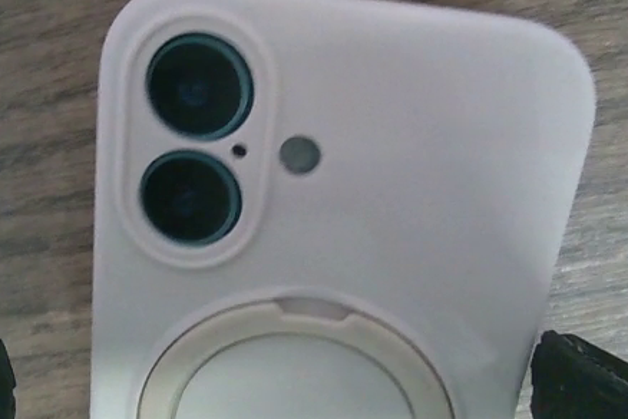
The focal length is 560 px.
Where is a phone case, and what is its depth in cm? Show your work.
Pixel: (330, 353)
Endpoints: (94, 240), (557, 253)
Size in pixels = √((557 − 94)² + (253 − 240)²) = 463 px
Real size ≈ 7.4 cm
Depth = focal length × real size ÷ size in pixels = 560 × 7.4 ÷ 463 = 9.0 cm
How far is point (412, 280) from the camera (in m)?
0.090
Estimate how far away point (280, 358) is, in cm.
9.5
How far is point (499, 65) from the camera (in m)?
0.080
